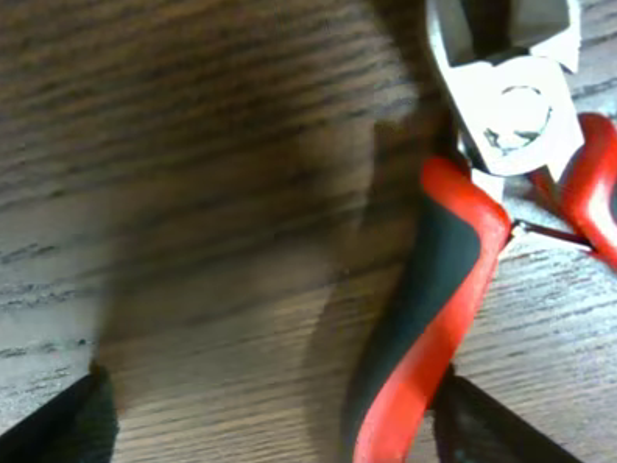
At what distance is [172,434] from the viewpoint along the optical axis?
10.2 cm

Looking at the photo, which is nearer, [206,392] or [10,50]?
[10,50]

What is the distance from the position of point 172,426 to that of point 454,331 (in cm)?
6.0

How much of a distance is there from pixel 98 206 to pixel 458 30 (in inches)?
2.23

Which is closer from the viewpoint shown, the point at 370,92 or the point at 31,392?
the point at 370,92

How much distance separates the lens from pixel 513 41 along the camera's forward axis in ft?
0.207

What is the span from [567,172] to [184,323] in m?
0.064

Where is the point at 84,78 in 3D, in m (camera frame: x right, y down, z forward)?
(-0.031, -0.021, 0.067)

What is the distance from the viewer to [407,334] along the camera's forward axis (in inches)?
3.16

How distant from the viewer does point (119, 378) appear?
94 millimetres

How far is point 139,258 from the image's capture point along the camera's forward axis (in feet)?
0.267

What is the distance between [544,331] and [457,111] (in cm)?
5.1

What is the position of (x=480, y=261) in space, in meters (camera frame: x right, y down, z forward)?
(0.024, 0.004, 0.072)

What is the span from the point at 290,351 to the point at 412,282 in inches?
1.08

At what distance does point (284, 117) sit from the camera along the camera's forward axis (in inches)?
2.83

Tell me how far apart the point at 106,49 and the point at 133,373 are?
59 mm

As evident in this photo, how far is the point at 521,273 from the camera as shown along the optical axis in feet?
0.289

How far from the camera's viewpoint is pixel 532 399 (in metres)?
0.103

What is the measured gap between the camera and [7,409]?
0.316 ft

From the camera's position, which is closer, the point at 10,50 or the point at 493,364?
the point at 10,50

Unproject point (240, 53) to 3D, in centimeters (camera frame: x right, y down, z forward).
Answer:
(-0.9, -2.4, 6.7)
